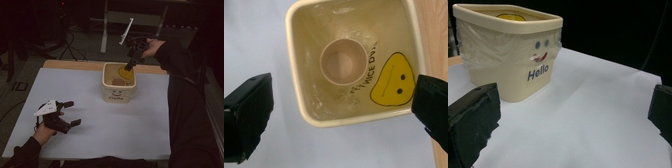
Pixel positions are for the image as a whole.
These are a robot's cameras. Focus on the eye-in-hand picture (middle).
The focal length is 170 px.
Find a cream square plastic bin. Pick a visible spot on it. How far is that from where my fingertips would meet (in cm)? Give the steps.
Where the fingertips would meet: pixel (339, 84), depth ≈ 11.2 cm
Cream square plastic bin: pixel (347, 4), depth ≈ 22.3 cm
Forward = object depth - fingertip depth = 22.3 - 11.2 = 11.1 cm
Right of the fingertips ≈ 2.1 cm
Down from the fingertips ≈ -9.8 cm
Distance = √(forward² + right² + down²) = √(11.1² + 2.1² + (-9.8)²) = 15.0 cm
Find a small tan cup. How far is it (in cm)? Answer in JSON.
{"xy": [344, 61], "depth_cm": 33.9}
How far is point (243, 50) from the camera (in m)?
0.344
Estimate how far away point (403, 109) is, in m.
0.205
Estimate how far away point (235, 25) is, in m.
0.342
